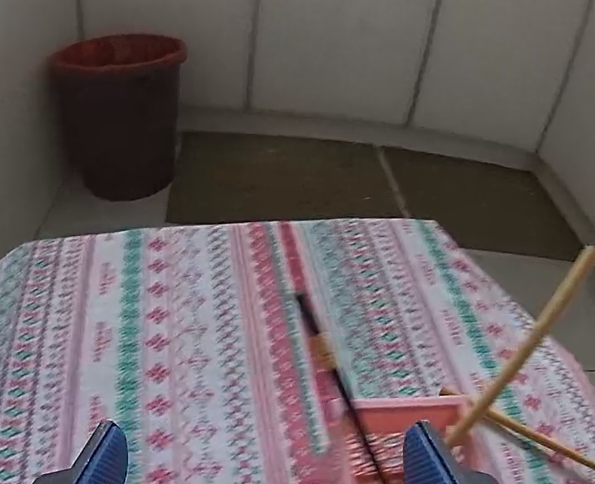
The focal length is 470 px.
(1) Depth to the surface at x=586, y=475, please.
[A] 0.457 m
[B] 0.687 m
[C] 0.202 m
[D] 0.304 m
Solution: [D] 0.304 m
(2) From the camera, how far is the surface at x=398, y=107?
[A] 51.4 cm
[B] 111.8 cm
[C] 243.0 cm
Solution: [B] 111.8 cm
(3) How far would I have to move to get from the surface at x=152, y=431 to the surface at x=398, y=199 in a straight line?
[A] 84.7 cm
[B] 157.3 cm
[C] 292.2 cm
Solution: [A] 84.7 cm
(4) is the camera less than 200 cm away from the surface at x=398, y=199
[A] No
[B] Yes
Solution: [B] Yes
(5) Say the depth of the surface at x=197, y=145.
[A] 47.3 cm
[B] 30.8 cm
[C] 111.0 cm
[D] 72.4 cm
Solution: [C] 111.0 cm
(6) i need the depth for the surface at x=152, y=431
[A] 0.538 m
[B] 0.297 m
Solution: [B] 0.297 m
